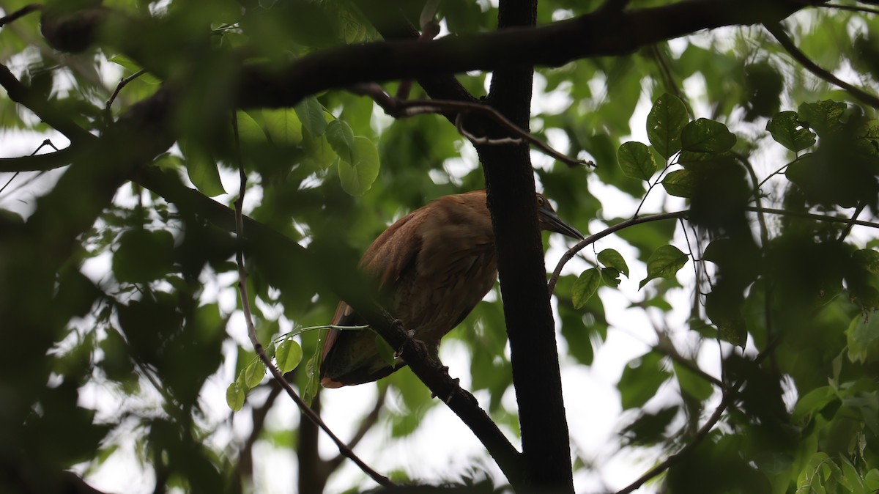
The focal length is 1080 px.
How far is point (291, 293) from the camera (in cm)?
106.2
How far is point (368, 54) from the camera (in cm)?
121.6
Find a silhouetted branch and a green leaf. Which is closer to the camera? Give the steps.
Silhouetted branch: at (461, 111), depth ≈ 145.4 cm
Green leaf: at (666, 124), depth ≈ 169.2 cm
Depths: 145.4 < 169.2
Answer: silhouetted branch
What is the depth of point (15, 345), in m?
1.00
